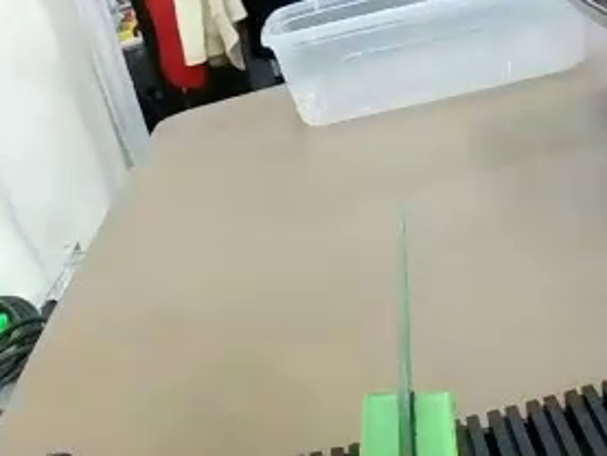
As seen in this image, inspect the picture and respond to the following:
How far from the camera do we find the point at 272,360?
1.365 ft

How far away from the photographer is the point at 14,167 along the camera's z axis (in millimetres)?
1959

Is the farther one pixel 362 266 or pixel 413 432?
pixel 362 266

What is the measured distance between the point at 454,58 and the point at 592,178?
258 millimetres

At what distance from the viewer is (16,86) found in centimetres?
189.0

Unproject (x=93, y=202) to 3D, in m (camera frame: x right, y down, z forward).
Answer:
(-0.551, -0.064, 2.018)

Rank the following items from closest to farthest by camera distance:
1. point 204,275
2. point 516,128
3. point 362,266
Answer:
point 362,266 → point 204,275 → point 516,128

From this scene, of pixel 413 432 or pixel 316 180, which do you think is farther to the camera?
pixel 316 180

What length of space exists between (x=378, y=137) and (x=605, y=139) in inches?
8.41

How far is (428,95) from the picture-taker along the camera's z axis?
2.491ft

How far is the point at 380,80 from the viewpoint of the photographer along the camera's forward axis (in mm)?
747

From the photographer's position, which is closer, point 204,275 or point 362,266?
point 362,266

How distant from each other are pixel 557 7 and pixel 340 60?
0.702 feet

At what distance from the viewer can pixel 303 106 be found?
30.24 inches

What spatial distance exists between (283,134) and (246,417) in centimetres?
45.4

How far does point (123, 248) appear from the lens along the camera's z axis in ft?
2.060

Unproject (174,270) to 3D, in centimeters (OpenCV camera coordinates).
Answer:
(-9.3, 3.0, 55.8)

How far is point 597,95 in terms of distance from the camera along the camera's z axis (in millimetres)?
670

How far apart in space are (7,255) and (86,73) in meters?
1.219

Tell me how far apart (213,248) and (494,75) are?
0.346 m

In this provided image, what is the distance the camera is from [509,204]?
0.511 meters

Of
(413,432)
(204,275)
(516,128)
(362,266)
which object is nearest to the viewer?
(413,432)

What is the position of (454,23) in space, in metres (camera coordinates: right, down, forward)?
(0.138, -0.191, 0.708)
